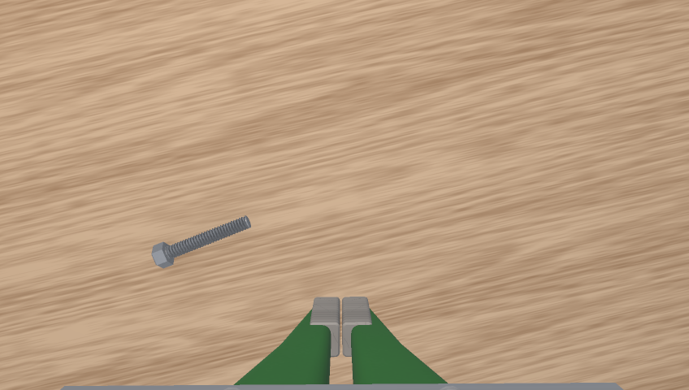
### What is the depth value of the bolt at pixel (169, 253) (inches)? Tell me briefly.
Looks like 6.7 inches.

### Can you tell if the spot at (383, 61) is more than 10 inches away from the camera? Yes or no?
No.

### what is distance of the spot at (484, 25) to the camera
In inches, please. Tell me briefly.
About 6.8 inches from the camera.

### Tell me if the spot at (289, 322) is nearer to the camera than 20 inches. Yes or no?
Yes.

